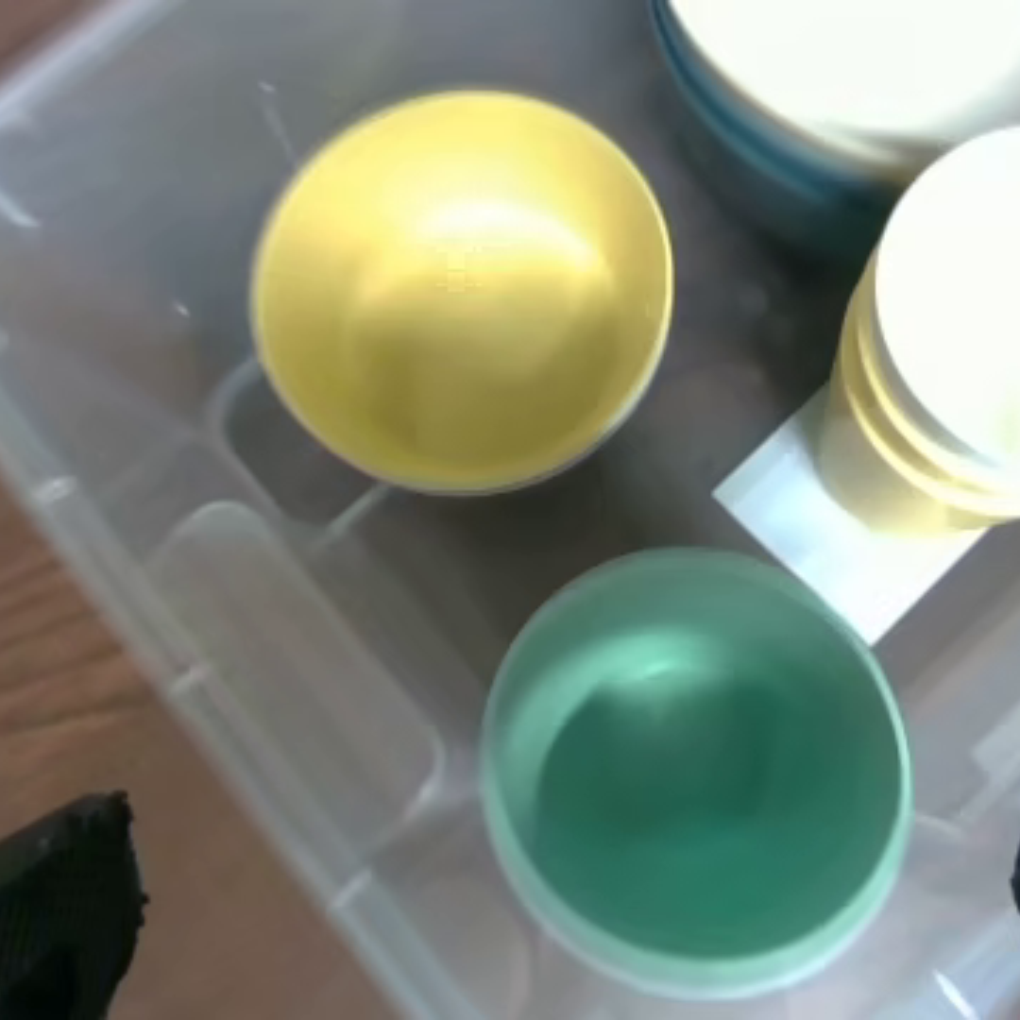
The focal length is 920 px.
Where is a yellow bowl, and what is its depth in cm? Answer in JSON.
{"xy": [460, 273], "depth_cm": 30.6}
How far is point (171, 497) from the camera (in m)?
0.33
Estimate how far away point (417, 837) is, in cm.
29.4
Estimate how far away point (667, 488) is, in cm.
31.1
